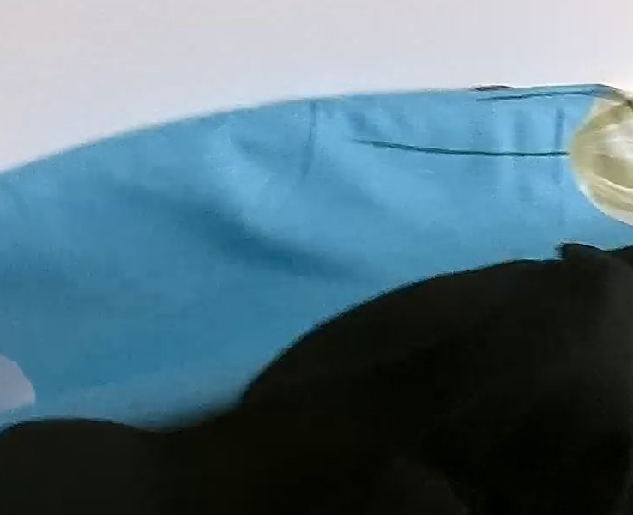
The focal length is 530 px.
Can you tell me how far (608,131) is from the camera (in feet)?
0.916

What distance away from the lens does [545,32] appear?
239mm

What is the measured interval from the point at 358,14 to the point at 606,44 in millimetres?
146

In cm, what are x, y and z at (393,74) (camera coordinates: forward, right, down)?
(23.6, 3.4, -8.7)

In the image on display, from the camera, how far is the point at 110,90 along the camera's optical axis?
206mm

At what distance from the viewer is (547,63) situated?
0.822ft

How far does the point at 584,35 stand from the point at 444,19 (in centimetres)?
8.6

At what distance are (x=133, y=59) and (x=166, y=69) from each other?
0.050 ft

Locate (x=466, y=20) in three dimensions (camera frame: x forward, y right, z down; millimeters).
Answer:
(227, 67, -117)

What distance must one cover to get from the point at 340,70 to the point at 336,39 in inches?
0.61

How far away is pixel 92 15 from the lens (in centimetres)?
18.5

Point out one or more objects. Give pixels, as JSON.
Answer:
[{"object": "blue flowered sheet", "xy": [147, 239]}, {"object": "large black garment", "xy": [438, 412]}]

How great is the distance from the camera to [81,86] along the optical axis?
7.91 inches

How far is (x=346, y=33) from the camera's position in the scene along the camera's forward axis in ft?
0.721

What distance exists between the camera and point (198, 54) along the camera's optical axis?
0.211m
